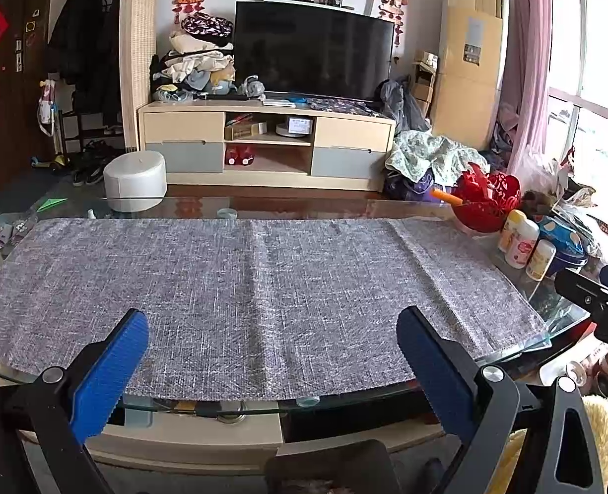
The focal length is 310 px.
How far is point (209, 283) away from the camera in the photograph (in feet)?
1.480

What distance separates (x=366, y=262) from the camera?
1.795 feet

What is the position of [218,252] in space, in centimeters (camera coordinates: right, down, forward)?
(-14.9, 1.0, 52.0)

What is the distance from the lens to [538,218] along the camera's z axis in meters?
0.608

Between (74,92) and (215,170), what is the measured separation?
4.029ft

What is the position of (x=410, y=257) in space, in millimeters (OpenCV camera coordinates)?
(208, 23, 575)

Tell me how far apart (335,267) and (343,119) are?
1318 millimetres

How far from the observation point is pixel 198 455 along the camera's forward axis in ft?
1.341

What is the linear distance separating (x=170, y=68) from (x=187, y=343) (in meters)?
1.761

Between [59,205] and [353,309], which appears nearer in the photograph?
[353,309]

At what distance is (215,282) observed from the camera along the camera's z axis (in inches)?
17.91

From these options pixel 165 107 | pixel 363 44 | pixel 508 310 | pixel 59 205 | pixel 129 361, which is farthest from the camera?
pixel 363 44

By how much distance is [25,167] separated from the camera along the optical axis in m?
1.561

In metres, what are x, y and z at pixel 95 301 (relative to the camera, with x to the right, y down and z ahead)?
(-0.304, 0.087, 0.371)

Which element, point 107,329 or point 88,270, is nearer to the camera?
point 107,329

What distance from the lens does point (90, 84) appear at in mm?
1446

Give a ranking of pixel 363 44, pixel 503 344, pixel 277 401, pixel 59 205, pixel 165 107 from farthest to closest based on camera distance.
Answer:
pixel 363 44 → pixel 165 107 → pixel 59 205 → pixel 503 344 → pixel 277 401

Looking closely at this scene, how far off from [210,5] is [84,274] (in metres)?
2.007

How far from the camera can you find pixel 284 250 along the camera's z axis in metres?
0.548

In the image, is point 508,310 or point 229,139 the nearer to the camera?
point 508,310

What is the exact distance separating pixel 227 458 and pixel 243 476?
139 mm

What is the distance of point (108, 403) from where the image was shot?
0.071 m

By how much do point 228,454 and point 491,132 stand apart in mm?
2252
